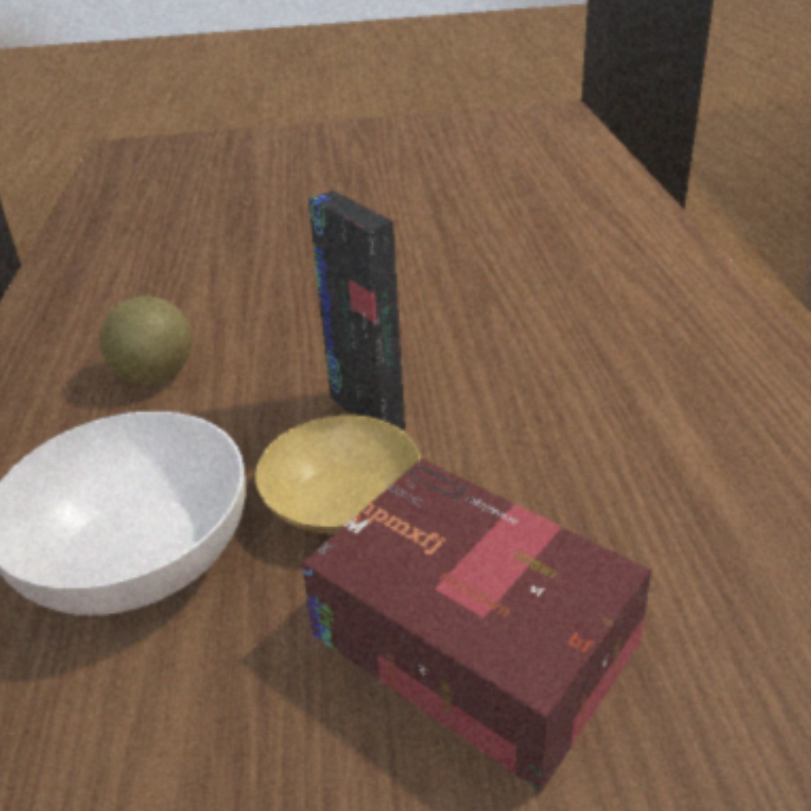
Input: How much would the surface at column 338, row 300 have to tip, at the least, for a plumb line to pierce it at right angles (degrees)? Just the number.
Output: 90
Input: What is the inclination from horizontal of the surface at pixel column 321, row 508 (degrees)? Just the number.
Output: 0
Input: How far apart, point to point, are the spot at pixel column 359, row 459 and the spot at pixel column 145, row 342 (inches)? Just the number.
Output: 7
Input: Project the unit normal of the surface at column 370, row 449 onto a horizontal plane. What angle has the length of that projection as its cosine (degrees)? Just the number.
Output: 48
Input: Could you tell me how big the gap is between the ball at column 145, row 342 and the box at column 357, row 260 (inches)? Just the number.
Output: 4
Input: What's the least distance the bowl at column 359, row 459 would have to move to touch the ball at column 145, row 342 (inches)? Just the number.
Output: 5
